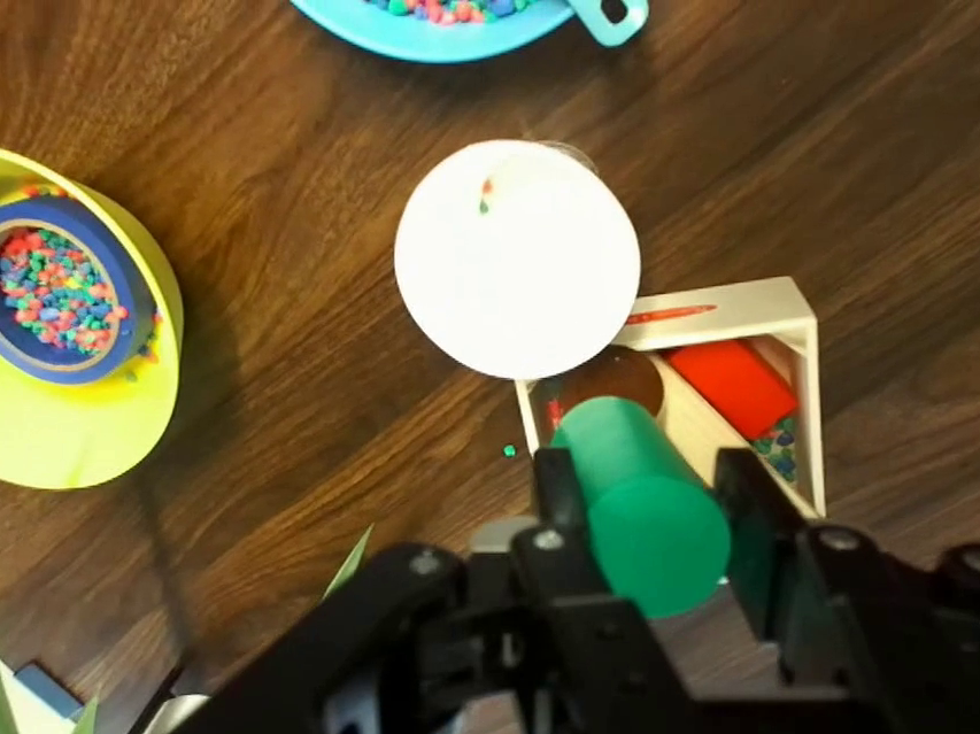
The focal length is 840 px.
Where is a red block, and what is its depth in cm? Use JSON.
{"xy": [725, 369], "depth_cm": 39.5}
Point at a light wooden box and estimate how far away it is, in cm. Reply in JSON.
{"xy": [755, 311], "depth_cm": 36.9}
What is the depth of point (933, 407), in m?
0.424
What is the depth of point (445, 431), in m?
0.471
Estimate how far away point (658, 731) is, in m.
0.080
